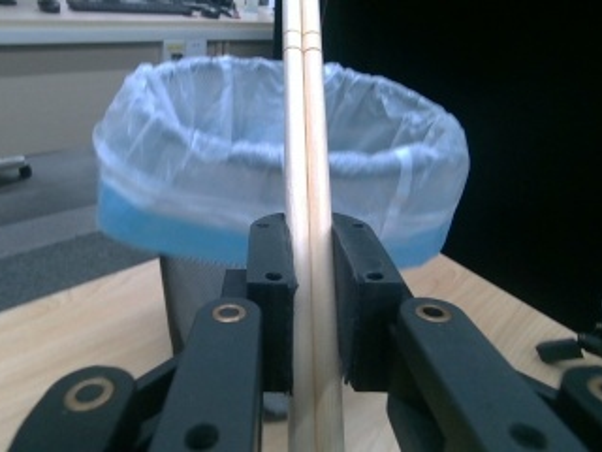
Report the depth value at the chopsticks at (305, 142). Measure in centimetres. Around 12.8 cm.
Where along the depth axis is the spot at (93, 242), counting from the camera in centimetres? Around 148.7 cm.
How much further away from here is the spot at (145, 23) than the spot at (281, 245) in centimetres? Around 125.4 cm.
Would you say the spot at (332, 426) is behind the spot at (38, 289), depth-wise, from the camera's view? No.
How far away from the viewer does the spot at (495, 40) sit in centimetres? Around 115.2 cm.
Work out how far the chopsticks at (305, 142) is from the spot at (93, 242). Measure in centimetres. Around 157.6 cm.
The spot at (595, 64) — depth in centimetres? Around 98.6 cm.
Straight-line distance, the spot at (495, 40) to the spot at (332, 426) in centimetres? Around 130.5 cm.
